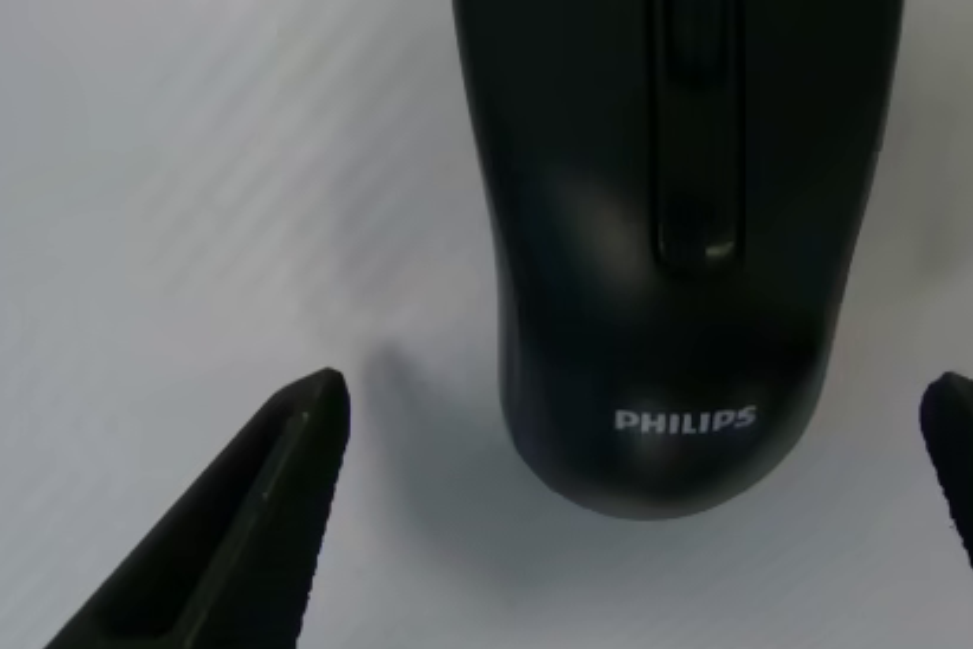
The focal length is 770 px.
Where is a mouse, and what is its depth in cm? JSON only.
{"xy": [675, 117], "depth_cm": 8.6}
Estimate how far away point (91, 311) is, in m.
0.13
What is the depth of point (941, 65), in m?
0.12
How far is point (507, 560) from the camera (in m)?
0.16
